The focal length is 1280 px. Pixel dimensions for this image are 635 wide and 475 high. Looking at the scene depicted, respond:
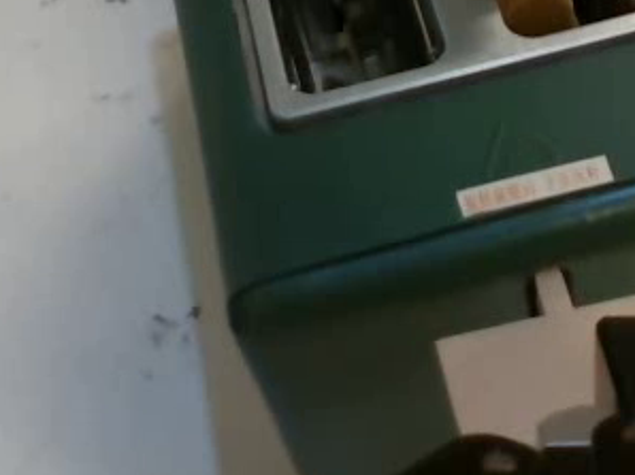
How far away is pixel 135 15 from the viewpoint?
1.719 feet

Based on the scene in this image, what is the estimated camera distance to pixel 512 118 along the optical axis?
0.261 meters

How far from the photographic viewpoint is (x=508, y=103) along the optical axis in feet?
0.863

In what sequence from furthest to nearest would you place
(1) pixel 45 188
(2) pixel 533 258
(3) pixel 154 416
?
(1) pixel 45 188, (3) pixel 154 416, (2) pixel 533 258

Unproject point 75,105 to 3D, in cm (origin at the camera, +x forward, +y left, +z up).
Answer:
(50.6, 9.3, 5.1)

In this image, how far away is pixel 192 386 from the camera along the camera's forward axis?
1.422 ft

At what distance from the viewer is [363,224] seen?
25.5 cm

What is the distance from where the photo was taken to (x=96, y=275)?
1.520ft

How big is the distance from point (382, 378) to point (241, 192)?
0.166ft

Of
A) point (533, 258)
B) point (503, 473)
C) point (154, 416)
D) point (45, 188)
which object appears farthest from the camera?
point (45, 188)

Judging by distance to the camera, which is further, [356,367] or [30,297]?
[30,297]

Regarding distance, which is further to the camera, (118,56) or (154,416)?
(118,56)

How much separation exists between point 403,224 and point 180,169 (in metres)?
0.238

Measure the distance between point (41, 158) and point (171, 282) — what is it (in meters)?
0.080

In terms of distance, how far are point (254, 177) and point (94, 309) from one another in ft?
0.670

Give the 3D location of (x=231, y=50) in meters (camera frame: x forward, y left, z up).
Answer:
(0.283, 0.019, 0.041)

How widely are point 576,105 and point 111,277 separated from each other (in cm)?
24.1

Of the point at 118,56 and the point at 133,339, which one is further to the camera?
the point at 118,56

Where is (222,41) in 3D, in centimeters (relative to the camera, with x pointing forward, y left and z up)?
(28.5, 2.1, 4.3)

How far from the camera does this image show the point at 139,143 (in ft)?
1.608

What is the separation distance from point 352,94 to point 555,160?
0.046m

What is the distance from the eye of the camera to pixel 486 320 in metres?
0.263

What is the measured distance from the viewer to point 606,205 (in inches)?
9.77
